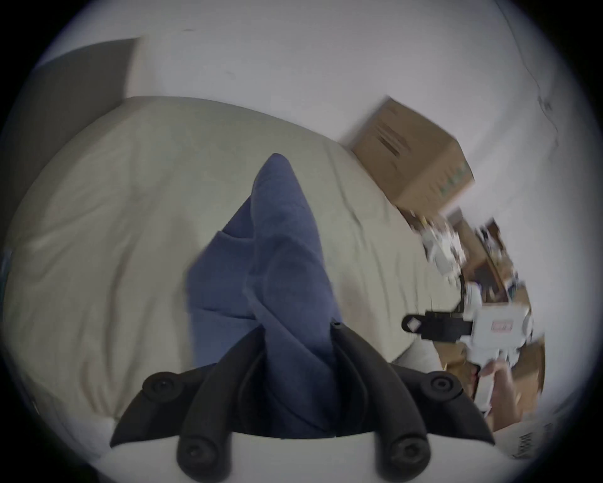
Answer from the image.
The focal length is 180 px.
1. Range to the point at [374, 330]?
Roughly 12.6 inches.
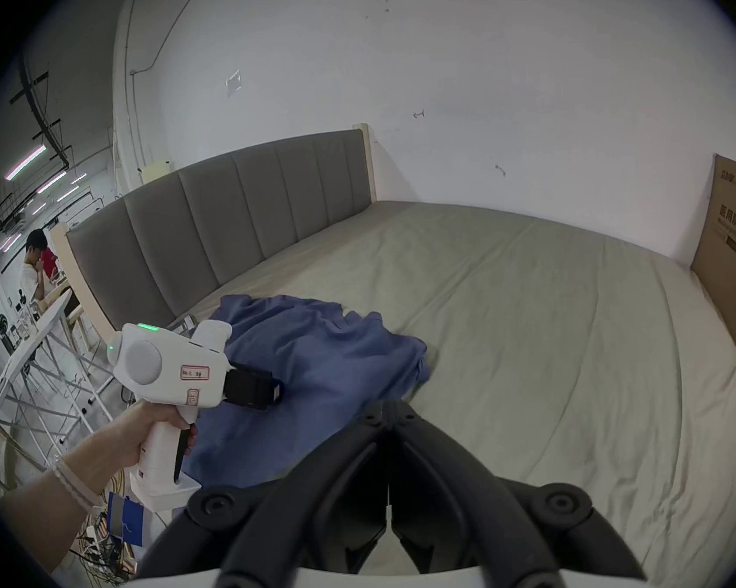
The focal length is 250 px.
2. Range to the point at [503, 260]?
Roughly 21.0 inches.
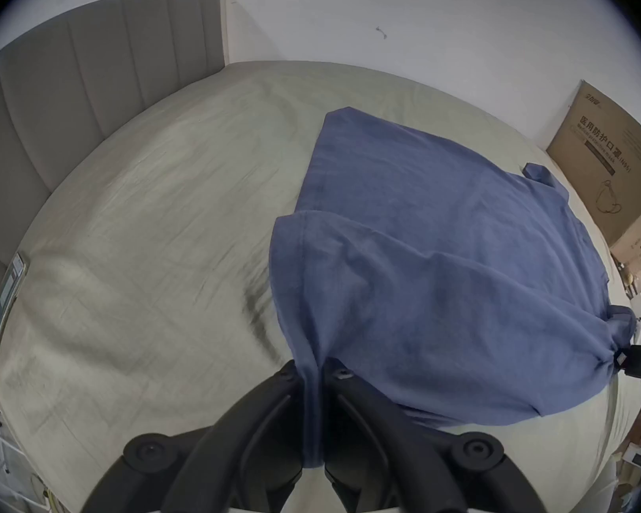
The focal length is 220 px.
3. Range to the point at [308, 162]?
Roughly 9.1 inches.
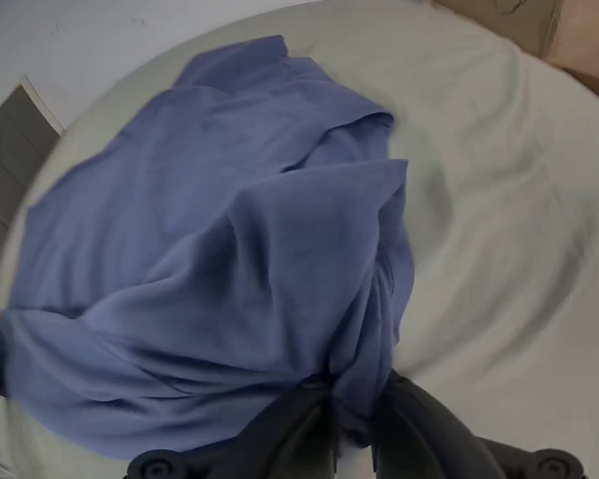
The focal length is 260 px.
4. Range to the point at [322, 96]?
Roughly 8.3 inches.
